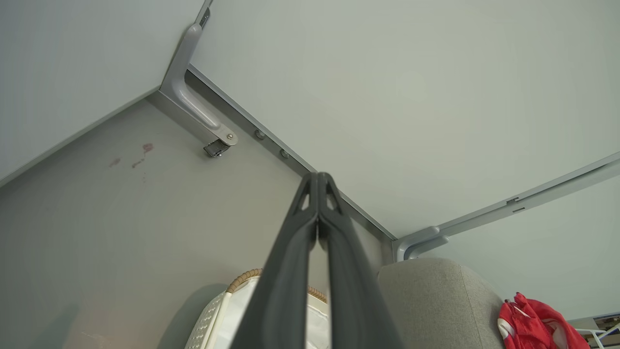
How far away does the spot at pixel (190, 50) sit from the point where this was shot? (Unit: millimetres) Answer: 460 mm, roughly.
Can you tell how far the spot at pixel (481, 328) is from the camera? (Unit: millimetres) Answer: Around 446 mm.
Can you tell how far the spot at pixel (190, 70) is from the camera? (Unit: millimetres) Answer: About 628 mm.
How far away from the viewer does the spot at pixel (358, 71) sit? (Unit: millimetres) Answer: About 553 mm from the camera.
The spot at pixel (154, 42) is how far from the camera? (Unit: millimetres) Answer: Roughly 373 mm.
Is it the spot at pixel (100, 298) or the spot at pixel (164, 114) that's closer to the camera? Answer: The spot at pixel (100, 298) is closer.
